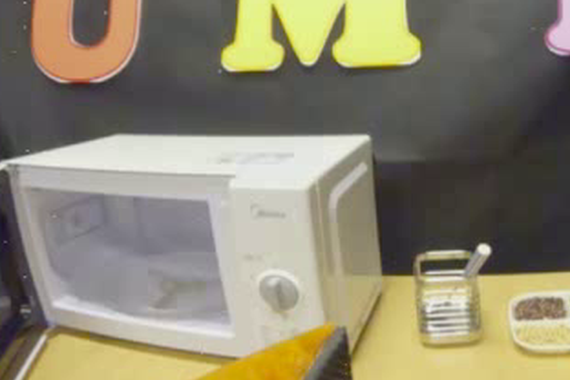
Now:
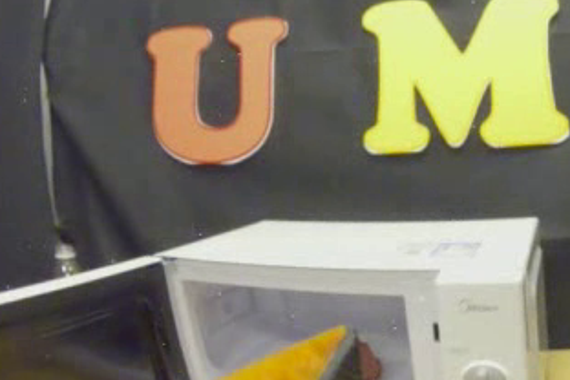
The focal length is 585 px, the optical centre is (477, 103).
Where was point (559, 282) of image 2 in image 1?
[398, 205]
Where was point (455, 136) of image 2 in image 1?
[309, 54]
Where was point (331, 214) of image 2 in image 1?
[182, 130]
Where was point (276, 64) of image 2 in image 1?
out of view
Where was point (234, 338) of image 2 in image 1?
[84, 251]
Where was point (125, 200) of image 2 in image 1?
[4, 120]
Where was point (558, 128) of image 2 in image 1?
[409, 50]
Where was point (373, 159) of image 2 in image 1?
[230, 77]
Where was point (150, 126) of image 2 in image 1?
[28, 46]
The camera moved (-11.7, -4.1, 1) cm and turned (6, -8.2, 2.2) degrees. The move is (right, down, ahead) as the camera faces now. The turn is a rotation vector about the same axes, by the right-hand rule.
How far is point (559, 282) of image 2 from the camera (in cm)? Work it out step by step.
In image 1: (398, 205)
Lens distortion: too large to triangulate
Depth ≈ 95.3 cm
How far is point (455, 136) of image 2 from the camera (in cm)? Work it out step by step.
In image 1: (309, 54)
Lens distortion: too large to triangulate
Depth ≈ 100.9 cm
